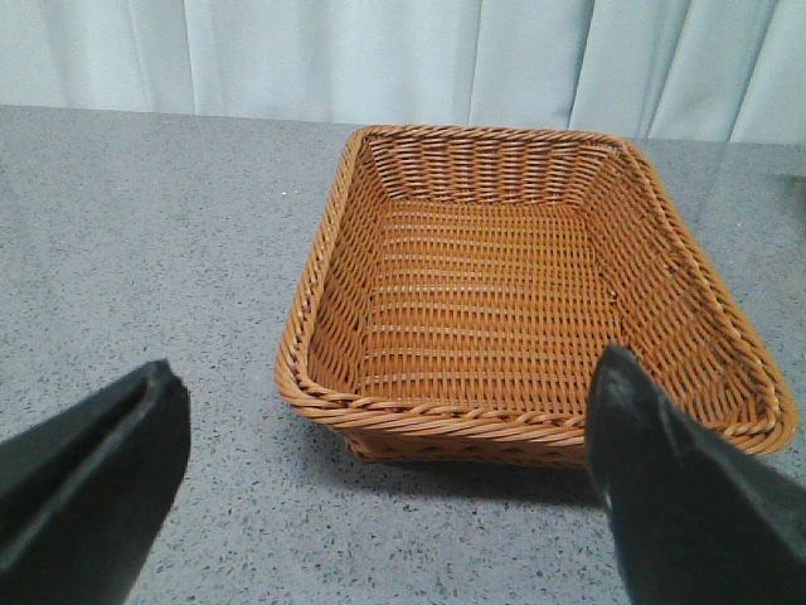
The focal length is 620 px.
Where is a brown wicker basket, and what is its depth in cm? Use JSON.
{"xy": [528, 415], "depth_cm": 26.9}
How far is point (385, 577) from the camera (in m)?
0.277
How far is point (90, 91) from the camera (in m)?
0.702
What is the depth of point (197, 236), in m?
0.502
